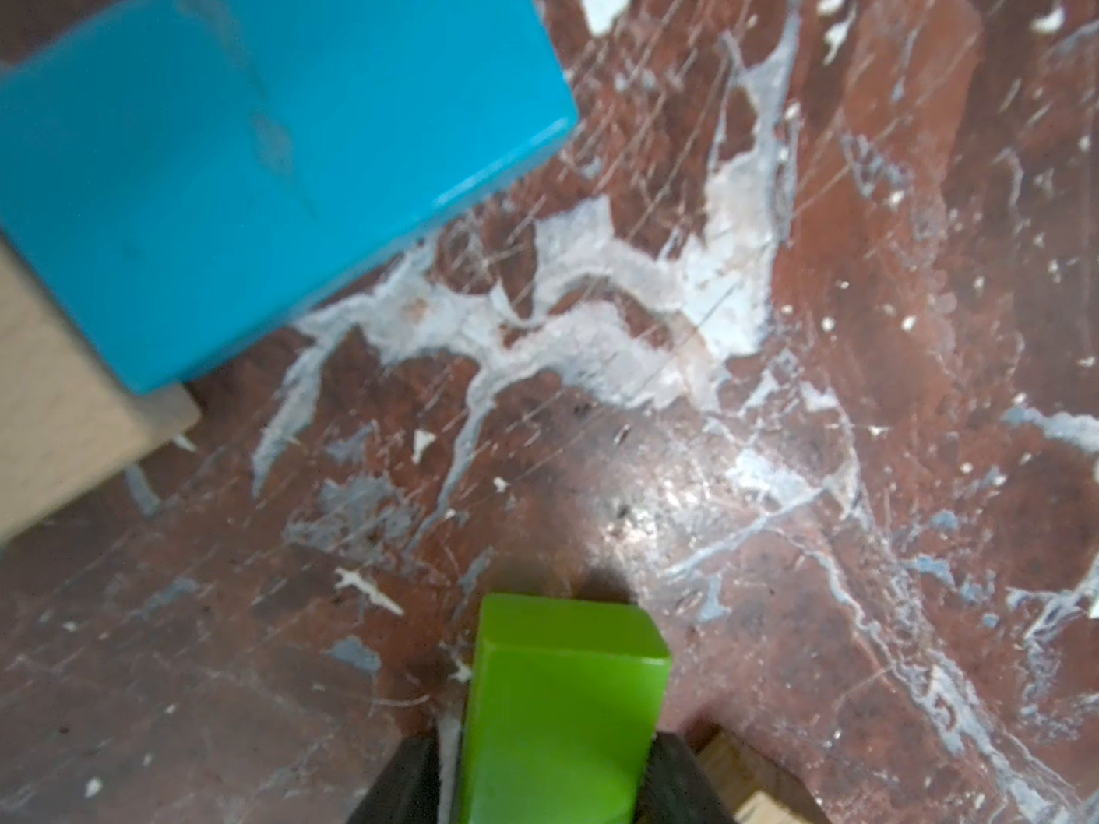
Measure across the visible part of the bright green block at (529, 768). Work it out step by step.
Real span: about 3.0 cm
Edge pixels: (462, 759), (639, 784)
Span in pixels = sqrt((639 - 462)^2 + (784 - 759)^2) = 179 px
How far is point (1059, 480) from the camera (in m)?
0.101
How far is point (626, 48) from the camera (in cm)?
7.1
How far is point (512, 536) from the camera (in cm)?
8.8
